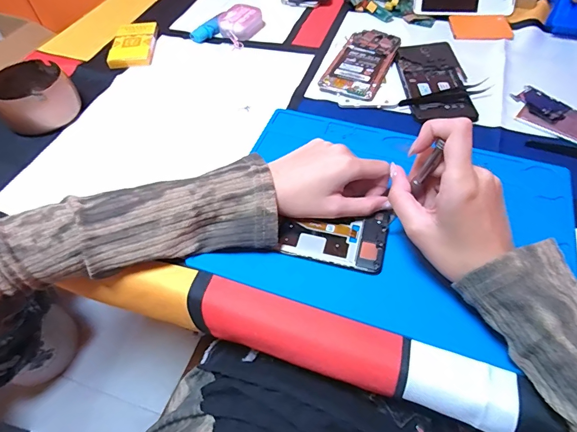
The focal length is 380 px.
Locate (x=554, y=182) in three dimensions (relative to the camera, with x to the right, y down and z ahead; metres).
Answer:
(0.265, -0.034, 0.378)

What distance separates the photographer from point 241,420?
0.321 m

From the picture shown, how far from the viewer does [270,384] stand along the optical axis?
345 millimetres

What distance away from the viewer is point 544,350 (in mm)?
243

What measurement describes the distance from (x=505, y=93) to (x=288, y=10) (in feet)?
1.198

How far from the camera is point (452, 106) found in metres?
0.452

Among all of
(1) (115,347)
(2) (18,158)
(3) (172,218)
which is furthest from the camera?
(1) (115,347)

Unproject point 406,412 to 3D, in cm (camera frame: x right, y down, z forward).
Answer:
(10.8, 17.9, 34.6)

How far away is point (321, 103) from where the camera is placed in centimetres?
47.1

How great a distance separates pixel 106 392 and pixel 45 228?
849mm

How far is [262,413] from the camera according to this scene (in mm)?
324

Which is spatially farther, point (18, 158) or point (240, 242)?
point (18, 158)

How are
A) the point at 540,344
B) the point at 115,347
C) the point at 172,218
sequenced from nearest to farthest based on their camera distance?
the point at 540,344
the point at 172,218
the point at 115,347

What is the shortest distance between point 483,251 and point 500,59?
1.211 ft

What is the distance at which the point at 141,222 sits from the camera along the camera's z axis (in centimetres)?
31.8

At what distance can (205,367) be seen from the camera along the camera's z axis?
0.403 m

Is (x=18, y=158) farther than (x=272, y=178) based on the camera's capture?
Yes

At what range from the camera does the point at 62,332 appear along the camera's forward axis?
38.87 inches

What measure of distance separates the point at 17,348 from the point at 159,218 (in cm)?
76.8

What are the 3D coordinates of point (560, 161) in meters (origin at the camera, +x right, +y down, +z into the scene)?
(0.283, -0.057, 0.395)

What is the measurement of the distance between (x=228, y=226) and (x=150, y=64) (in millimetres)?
333

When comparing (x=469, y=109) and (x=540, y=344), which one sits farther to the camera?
(x=469, y=109)

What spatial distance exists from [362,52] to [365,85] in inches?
2.81
